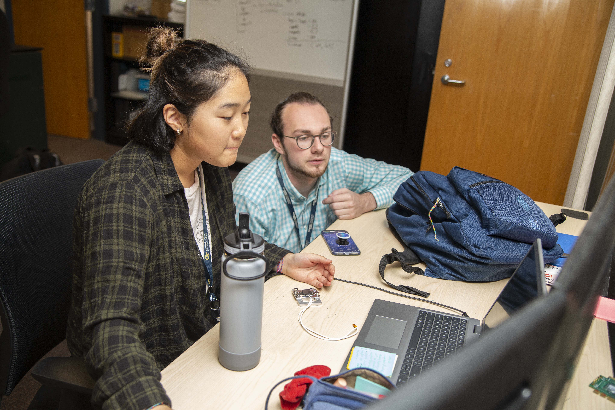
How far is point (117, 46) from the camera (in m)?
4.281
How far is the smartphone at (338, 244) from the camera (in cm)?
137.2
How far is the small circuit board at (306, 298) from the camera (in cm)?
107.1
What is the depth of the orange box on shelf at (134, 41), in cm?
419.9
